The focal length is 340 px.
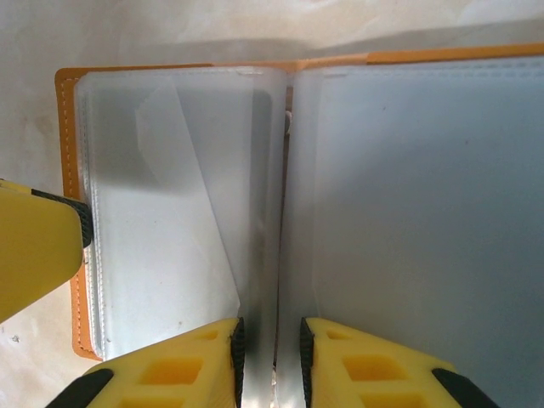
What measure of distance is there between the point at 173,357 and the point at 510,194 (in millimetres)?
77

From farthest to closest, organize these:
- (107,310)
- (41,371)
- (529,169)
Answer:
(41,371), (107,310), (529,169)

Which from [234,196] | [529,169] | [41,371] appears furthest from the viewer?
[41,371]

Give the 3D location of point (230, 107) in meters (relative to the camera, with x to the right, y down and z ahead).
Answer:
(-0.010, -0.025, 0.084)

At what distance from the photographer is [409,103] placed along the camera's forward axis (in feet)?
0.23

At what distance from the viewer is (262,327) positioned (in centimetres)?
9.3

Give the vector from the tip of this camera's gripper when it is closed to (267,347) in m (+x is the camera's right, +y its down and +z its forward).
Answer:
(-0.002, 0.004, 0.002)

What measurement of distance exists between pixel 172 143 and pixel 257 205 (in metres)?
0.03

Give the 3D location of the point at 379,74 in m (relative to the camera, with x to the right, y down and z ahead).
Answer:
(0.024, -0.029, 0.073)

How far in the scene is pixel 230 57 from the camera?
94mm

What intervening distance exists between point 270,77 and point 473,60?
0.04 metres

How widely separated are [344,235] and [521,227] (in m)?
0.04

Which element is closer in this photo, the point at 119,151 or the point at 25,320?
the point at 119,151

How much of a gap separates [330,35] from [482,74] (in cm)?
3.6

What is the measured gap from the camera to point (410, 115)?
71mm

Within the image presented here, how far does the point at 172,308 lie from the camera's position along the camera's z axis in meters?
0.10

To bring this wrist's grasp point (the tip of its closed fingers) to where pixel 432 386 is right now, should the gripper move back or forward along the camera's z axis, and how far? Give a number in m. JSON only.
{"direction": "back", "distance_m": 0.036}

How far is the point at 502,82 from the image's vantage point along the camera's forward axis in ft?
0.21

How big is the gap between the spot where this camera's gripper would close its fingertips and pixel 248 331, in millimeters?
7

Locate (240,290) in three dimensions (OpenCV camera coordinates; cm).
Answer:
(-0.9, 2.3, 9.2)

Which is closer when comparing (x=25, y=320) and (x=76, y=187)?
(x=76, y=187)

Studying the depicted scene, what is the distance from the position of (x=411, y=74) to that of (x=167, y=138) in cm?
6.3

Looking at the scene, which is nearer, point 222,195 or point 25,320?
point 222,195

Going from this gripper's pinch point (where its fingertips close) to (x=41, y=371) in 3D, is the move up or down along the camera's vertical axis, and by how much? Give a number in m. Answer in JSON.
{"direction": "down", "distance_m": 0.039}

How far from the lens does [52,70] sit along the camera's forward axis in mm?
122

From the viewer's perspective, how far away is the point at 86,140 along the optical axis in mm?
103

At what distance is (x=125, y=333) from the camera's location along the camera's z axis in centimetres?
10.7
